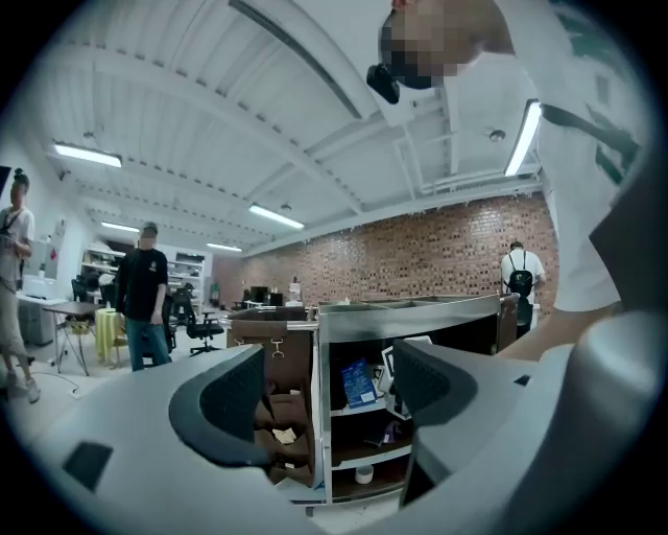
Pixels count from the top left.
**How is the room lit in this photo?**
The room is brightly lit by long white light fixtures on the ceiling.

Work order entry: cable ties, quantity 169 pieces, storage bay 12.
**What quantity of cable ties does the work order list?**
The work order lists 169 pieces of cable ties.

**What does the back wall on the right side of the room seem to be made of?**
Brown brick or tile

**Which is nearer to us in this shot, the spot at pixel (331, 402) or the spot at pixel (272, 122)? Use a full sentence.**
When the spot at pixel (331, 402) and the spot at pixel (272, 122) are compared by distance to the camera, the closer is the spot at pixel (331, 402).

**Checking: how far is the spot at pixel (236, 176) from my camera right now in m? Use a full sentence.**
The spot at pixel (236, 176) has a depth from the camera of 2.152 m.

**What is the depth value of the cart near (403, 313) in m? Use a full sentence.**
Measured from the camera, the cart near (403, 313) is 0.416 m away.

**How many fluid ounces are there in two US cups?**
Two US cups hold 16 US fluid ounces.

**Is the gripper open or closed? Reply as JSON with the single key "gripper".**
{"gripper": "open"}

